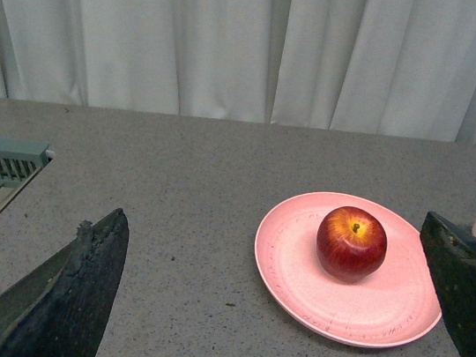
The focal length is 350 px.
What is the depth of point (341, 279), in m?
0.41
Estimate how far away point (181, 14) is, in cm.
66.1
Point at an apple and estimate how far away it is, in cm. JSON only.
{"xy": [350, 236], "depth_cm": 38.6}
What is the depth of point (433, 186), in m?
0.60
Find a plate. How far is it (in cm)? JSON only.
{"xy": [385, 310], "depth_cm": 38.9}
